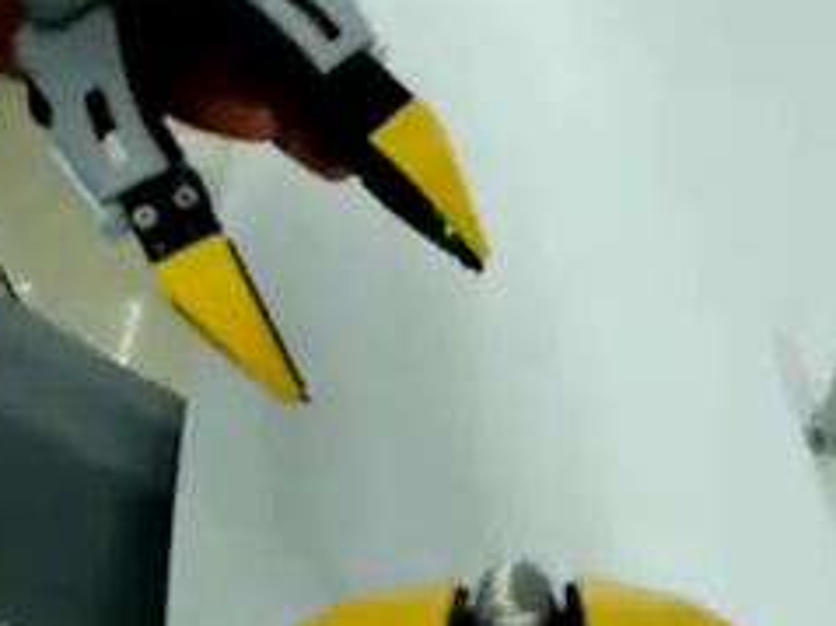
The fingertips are 4.3 inches off the work surface.
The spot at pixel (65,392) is 1.7 inches above the work surface.
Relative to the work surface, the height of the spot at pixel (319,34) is 5.7 inches.
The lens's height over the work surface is 9.6 inches.
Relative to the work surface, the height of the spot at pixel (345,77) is 5.3 inches.
